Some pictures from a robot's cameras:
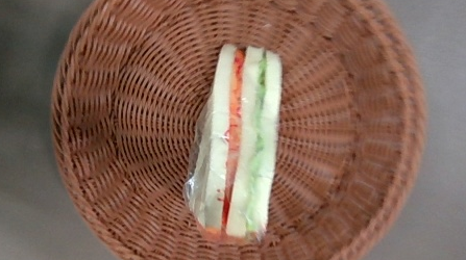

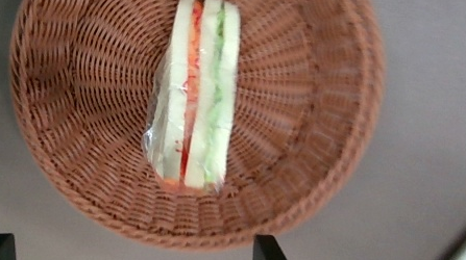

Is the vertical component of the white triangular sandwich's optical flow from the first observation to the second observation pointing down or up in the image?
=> Up
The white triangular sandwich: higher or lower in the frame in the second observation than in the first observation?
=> Higher
